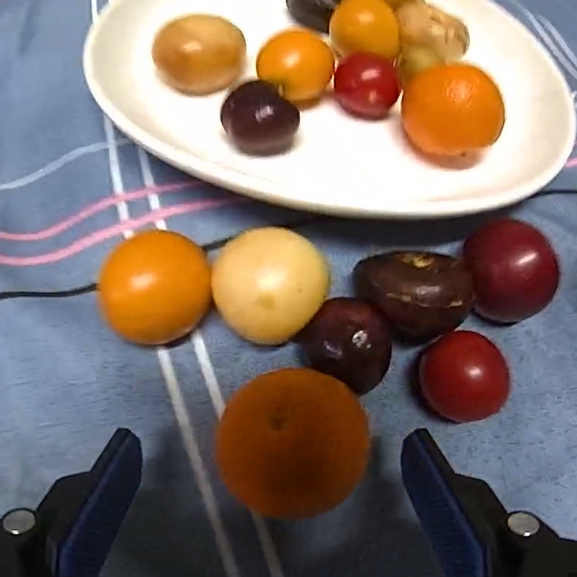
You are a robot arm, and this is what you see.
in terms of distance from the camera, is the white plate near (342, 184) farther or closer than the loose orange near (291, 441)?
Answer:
farther
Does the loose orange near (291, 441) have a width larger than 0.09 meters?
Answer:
nope
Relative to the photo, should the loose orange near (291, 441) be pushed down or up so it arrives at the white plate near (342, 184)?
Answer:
up
